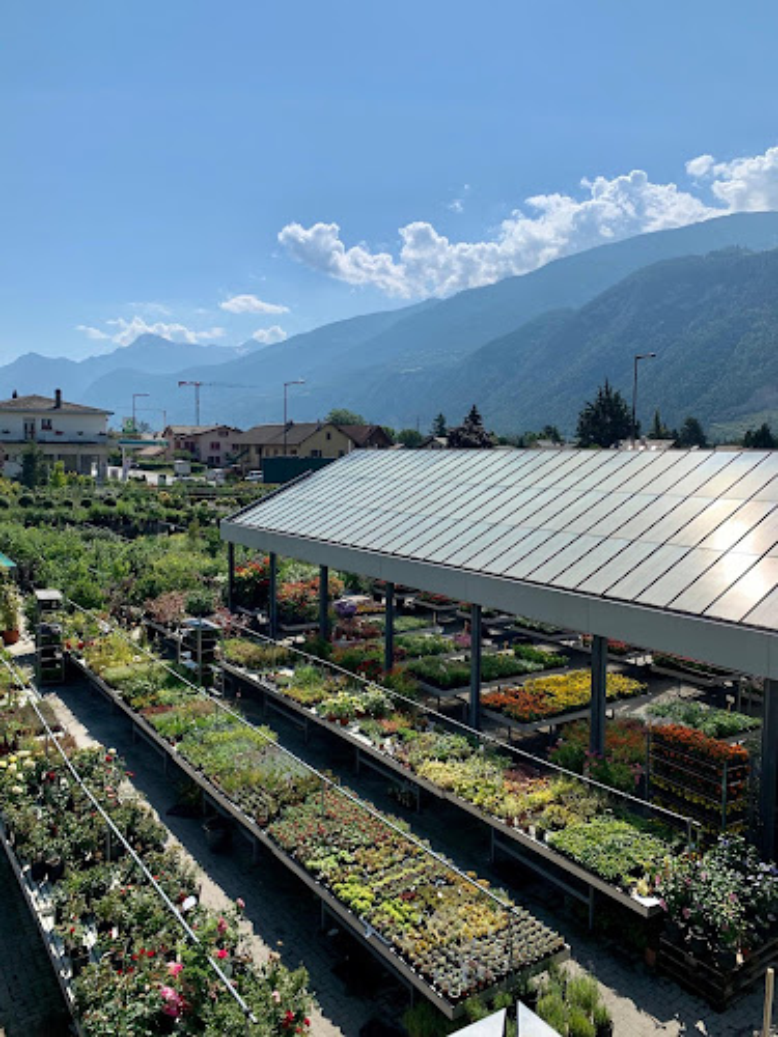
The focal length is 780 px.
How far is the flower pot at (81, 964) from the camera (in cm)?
760.9
